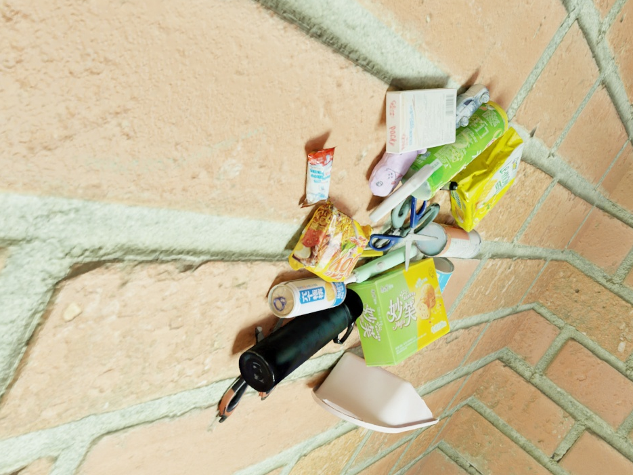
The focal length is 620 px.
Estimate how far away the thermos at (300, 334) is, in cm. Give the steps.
Opposite edges: (245, 380), (359, 295)
Real span parallel to the image plane ~ 22.9 cm
Apparent span = sqrt((359 - 245)**2 + (380 - 295)**2) = 142 px
Depth = focal length * real span / apparent span = 620 * 22.9 / 142 = 100.0 cm
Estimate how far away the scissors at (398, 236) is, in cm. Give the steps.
Opposite edges: (427, 201), (383, 253)
Real span parallel to the image plane ~ 12.0 cm
Apparent span = sqrt((427 - 383)**2 + (253 - 201)**2) = 68 px
Depth = focal length * real span / apparent span = 620 * 12.0 / 68 = 109.4 cm
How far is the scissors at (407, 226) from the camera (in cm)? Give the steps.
Opposite edges: (370, 249), (427, 202)
Real span parallel to the image plane ~ 13.6 cm
Apparent span = sqrt((427 - 370)**2 + (249 - 202)**2) = 74 px
Depth = focal length * real span / apparent span = 620 * 13.6 / 74 = 113.9 cm
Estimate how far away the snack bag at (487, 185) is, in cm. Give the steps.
Opposite edges: (522, 139), (452, 215)
Real span parallel to the image plane ~ 20.3 cm
Apparent span = sqrt((522 - 452)**2 + (215 - 139)**2) = 103 px
Depth = focal length * real span / apparent span = 620 * 20.3 / 103 = 122.2 cm
